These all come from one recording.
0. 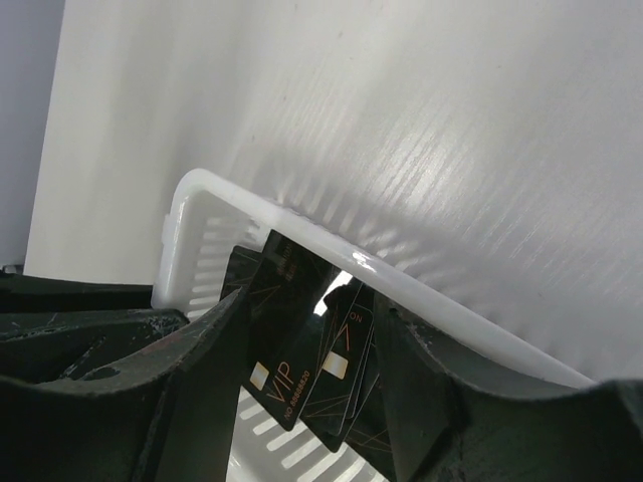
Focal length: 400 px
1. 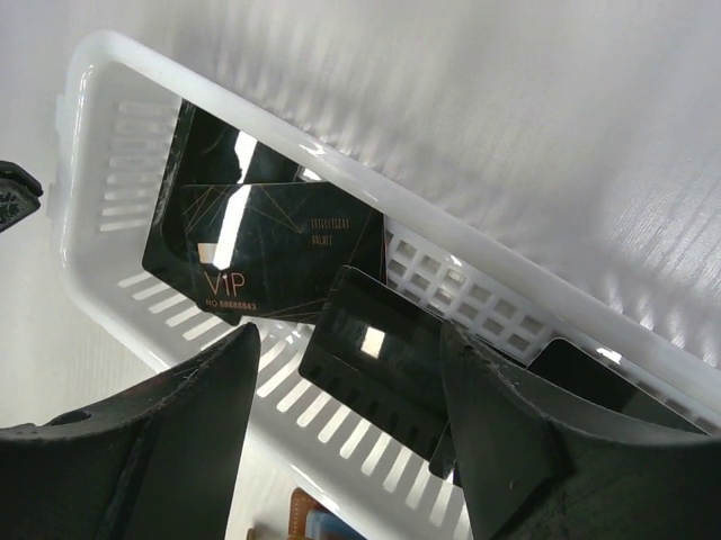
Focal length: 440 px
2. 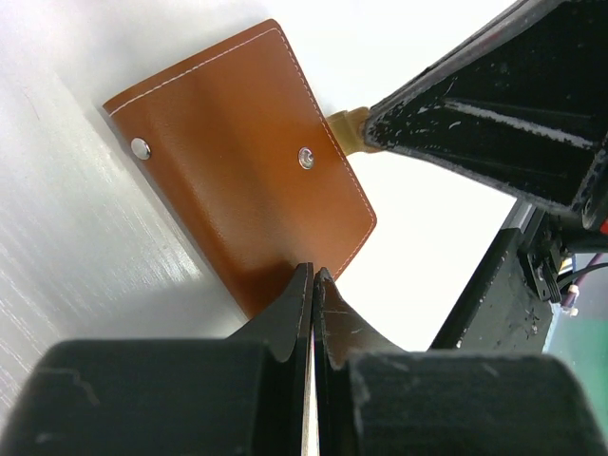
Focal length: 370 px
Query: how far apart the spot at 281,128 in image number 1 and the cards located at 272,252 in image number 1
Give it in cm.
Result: 6.2cm
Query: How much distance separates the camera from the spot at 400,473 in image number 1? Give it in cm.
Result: 16.6cm
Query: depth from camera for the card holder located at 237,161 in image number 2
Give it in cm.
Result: 13.2cm
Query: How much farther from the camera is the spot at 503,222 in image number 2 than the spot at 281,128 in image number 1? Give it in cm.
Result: 21.3cm
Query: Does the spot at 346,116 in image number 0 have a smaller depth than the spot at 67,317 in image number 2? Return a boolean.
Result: false
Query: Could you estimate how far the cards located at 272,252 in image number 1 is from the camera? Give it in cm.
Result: 17.3cm
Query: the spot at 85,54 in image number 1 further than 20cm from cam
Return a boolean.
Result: false
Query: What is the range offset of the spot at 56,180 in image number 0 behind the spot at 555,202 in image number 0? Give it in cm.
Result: 27.5cm
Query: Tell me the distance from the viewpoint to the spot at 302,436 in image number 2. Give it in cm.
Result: 7.2cm
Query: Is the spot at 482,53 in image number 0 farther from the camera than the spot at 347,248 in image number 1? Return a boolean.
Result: false
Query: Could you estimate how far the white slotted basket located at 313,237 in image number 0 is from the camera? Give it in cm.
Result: 12.9cm
